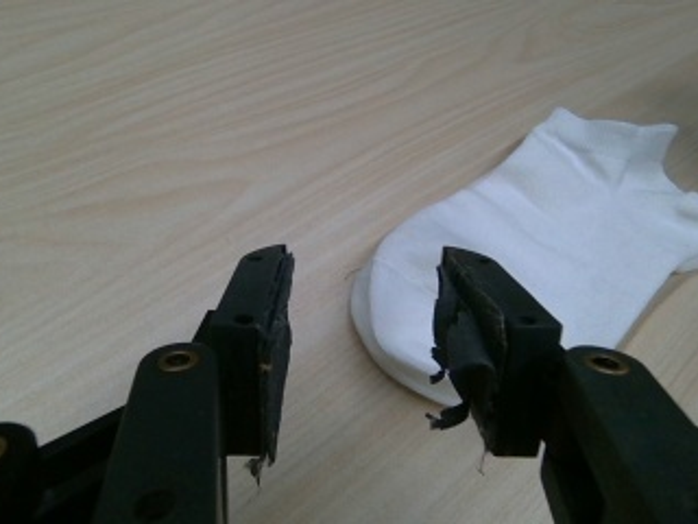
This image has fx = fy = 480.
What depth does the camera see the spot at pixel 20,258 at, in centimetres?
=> about 15.1 centimetres
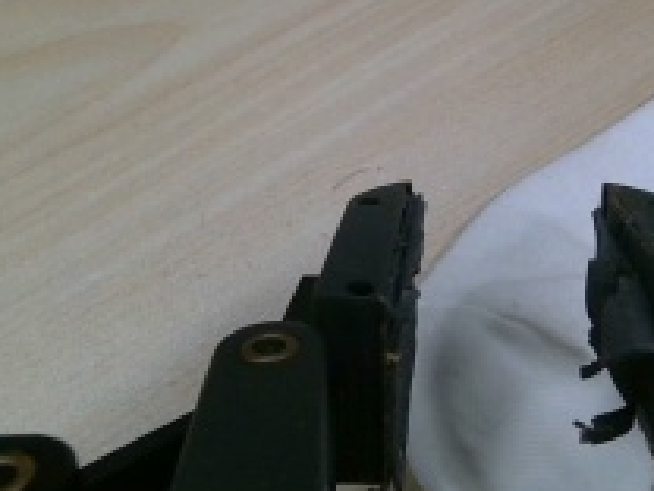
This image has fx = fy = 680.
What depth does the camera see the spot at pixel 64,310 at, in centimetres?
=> about 13.7 centimetres
